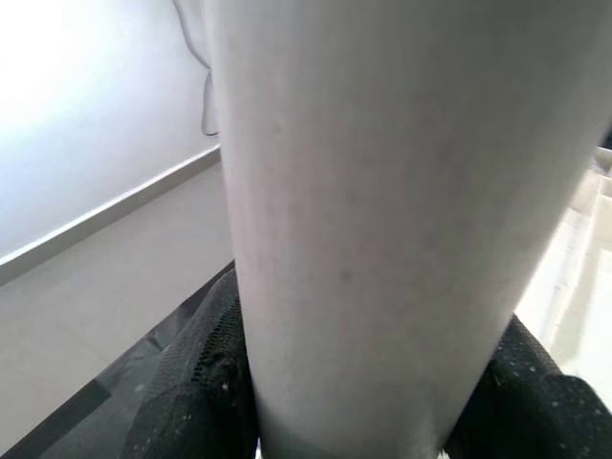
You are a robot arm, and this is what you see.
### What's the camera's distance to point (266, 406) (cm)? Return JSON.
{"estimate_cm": 6}

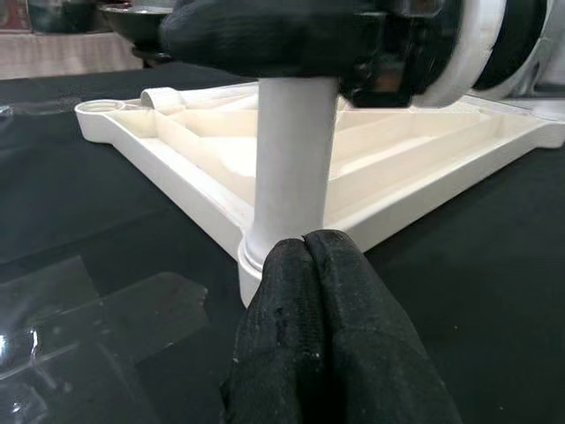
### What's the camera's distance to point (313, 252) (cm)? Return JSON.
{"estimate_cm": 8}

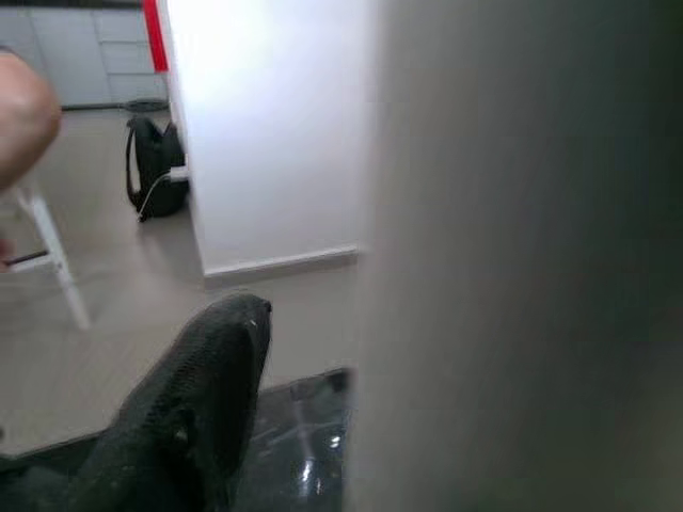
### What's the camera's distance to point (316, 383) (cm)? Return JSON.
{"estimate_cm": 29}

